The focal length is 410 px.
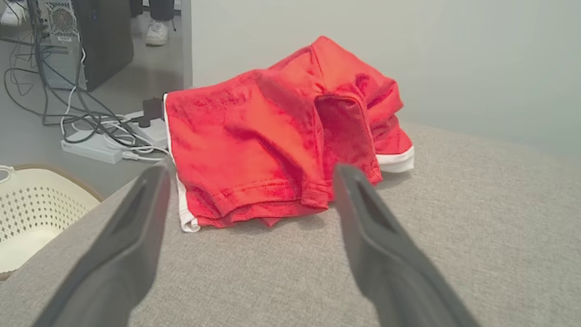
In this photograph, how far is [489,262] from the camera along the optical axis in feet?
0.975

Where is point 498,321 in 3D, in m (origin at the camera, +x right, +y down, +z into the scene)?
(0.125, 0.095, 0.255)

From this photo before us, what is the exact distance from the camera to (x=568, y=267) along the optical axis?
0.972 feet

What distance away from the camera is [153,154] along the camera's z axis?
3.831ft

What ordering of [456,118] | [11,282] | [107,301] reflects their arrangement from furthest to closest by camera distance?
[456,118]
[11,282]
[107,301]

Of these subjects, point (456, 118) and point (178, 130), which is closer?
point (178, 130)

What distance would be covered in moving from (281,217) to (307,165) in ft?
0.160

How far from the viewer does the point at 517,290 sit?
0.276 meters

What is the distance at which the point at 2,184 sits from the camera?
2.527 feet

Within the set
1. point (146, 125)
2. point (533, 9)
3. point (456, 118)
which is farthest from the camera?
point (146, 125)

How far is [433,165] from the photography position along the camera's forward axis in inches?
16.52

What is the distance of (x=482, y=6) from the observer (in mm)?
687

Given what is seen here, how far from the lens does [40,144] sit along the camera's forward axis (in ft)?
3.929

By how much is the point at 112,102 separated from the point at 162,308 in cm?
141.8

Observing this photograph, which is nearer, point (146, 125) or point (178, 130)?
point (178, 130)

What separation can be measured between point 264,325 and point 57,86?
159.9 cm

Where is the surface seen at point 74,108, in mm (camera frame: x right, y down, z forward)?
(-780, -200, 1418)

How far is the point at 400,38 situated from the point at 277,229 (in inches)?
21.93

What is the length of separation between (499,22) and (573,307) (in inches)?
21.93

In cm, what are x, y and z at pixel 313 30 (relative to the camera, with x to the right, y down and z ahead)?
(4.4, -26.1, 80.0)

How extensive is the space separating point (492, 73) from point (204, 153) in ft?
1.901

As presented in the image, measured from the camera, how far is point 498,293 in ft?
0.899
